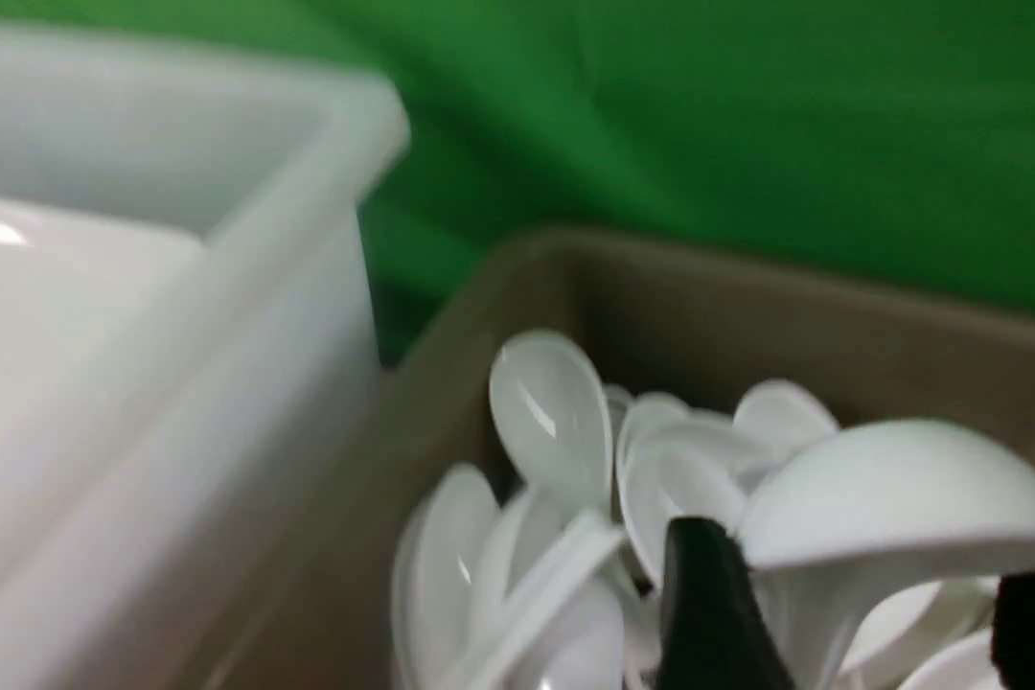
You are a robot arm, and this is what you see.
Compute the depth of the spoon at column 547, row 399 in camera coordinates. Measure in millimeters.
About 248mm from the camera.

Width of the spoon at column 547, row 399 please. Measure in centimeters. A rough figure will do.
I'd put it at 3cm.

